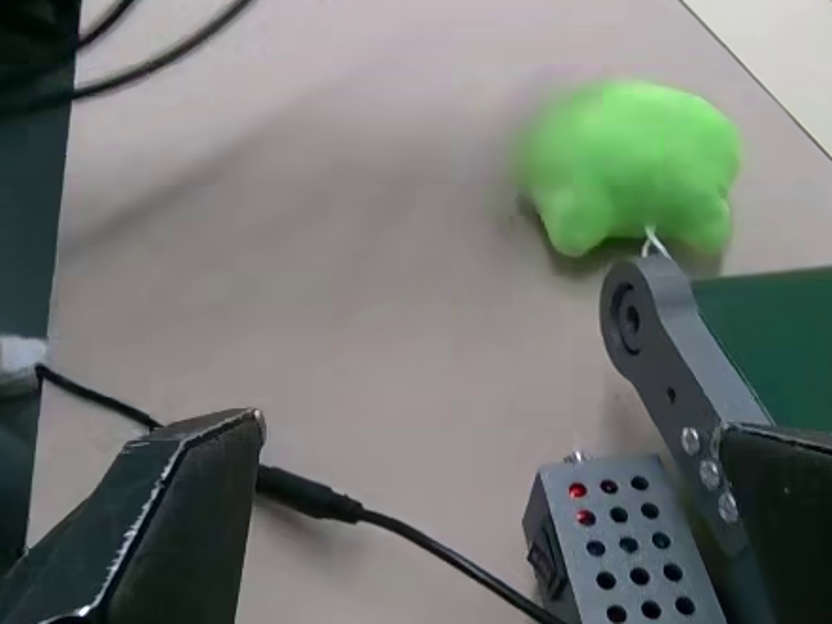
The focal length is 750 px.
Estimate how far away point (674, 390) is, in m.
0.204
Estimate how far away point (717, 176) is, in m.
0.292
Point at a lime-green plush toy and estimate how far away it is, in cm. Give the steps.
Pixel: (623, 159)
Edge pixels: (628, 82), (628, 237)
Size in the image = 237 - 82 = 155 px
Physical size ~ 6.1 cm
Distance from the camera = focal length * physical size / size in the image = 750 * 6.1 / 155 = 29.5 cm
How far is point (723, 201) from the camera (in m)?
0.295
